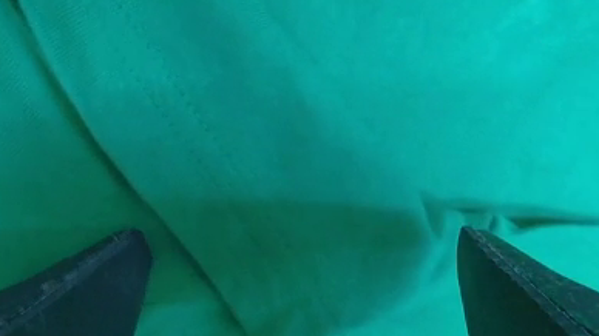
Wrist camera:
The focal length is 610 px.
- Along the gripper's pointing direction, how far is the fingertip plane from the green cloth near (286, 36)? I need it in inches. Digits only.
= 1.7
